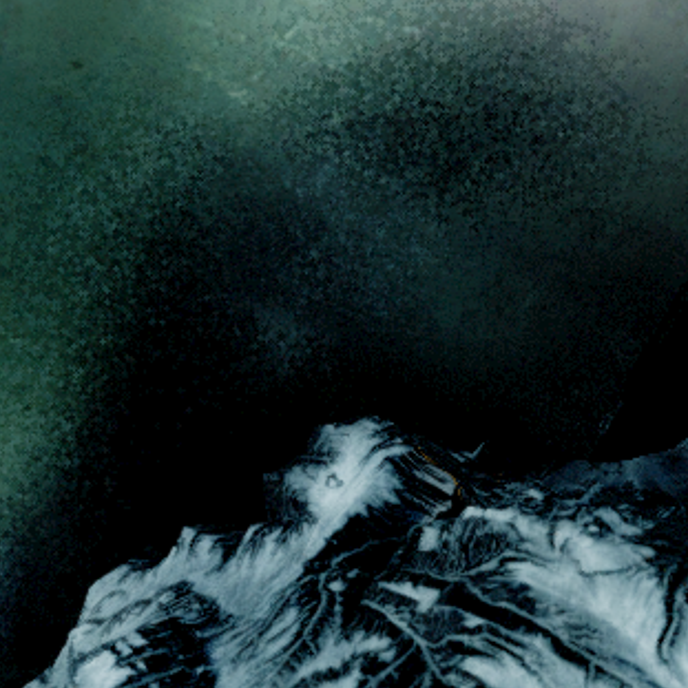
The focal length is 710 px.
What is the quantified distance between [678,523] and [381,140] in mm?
728

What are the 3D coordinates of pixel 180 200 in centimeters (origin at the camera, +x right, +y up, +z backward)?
(-24, 22, -108)

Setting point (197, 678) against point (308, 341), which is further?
point (308, 341)

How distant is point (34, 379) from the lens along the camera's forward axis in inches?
50.2

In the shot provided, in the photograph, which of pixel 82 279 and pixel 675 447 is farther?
pixel 675 447

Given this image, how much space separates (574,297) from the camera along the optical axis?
1.32 metres

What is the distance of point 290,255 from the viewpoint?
3.86 ft

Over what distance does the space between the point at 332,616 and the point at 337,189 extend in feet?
1.98

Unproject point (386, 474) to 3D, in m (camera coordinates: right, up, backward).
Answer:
(0.08, -0.21, -1.25)

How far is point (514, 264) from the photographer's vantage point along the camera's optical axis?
4.10ft

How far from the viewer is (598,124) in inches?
42.5

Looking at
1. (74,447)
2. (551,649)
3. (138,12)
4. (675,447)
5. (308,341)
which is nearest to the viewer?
(551,649)

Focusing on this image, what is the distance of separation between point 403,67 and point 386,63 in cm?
3

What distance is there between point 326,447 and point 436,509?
8.9 inches

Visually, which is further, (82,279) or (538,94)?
(82,279)

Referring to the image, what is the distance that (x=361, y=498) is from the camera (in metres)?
1.22

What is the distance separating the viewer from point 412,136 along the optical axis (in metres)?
1.05

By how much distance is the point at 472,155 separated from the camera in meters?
1.09

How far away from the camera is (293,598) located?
1074 millimetres

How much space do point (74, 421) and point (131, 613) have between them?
38 centimetres

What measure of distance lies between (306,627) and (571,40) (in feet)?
2.95

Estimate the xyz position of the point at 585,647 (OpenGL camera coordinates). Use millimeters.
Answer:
(235, -283, -707)

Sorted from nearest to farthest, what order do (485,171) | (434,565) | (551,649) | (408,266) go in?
(551,649)
(434,565)
(485,171)
(408,266)
